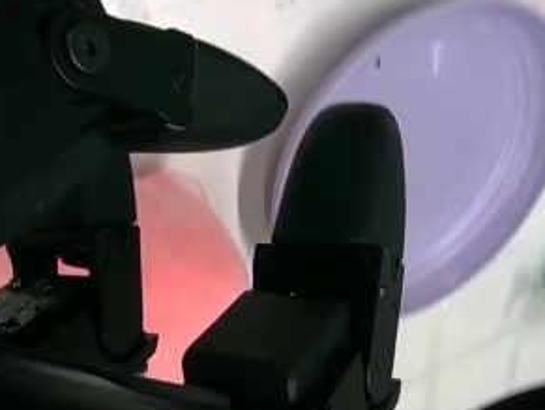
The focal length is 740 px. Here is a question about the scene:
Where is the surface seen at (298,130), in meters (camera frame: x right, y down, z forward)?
(0.013, -0.035, 0.353)

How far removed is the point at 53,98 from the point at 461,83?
339 millimetres

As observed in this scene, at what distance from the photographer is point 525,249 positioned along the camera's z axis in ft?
1.677

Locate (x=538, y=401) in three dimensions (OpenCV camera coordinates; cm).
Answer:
(34.2, 25.3, 92.3)

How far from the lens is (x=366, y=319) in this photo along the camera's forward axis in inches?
4.81

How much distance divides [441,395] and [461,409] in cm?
4.1

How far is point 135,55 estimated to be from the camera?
0.092m

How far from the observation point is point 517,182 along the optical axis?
1.476 feet

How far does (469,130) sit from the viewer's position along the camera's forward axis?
41.8cm

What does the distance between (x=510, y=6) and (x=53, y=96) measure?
32.3cm

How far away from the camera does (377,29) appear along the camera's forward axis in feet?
1.165

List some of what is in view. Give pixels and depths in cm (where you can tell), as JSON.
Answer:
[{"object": "plate", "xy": [480, 128], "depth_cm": 42.1}, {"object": "doll", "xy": [169, 257]}]

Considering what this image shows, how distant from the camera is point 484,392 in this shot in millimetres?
583

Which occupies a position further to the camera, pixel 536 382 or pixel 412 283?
pixel 536 382

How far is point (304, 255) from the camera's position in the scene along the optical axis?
0.127m

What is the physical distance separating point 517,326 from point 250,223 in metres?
0.283
